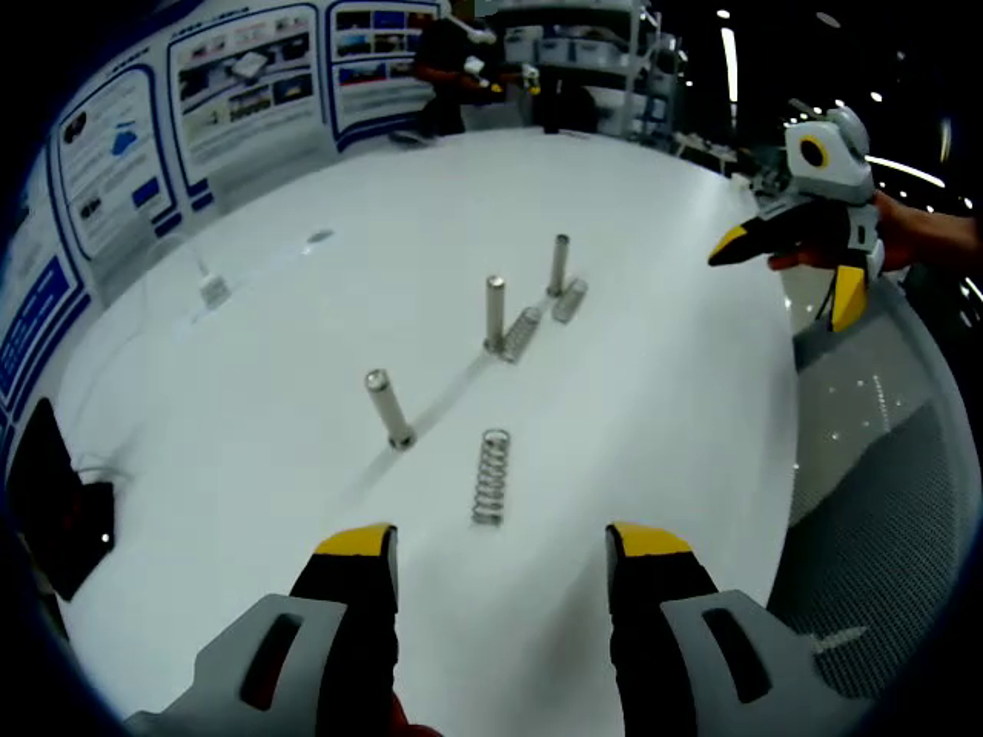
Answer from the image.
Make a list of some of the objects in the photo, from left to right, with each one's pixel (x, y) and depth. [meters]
metal bolt: [378, 384], 0.142 m
metal spring: [487, 508], 0.161 m
metal bolt: [495, 289], 0.196 m
metal bolt: [555, 287], 0.276 m

